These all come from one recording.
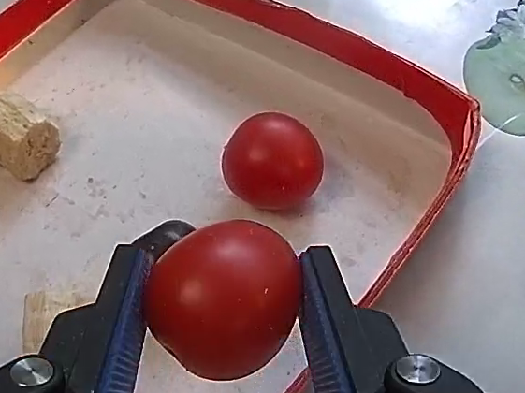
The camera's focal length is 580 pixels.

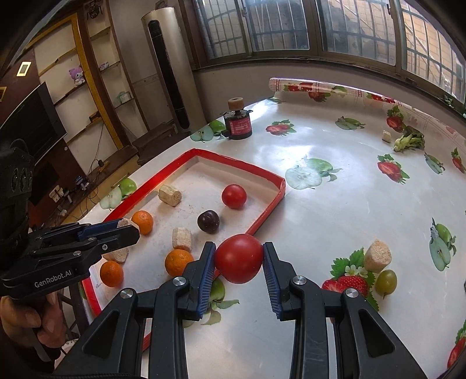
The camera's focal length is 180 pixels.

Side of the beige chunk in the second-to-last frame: left.
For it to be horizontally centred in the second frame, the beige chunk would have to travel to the left.
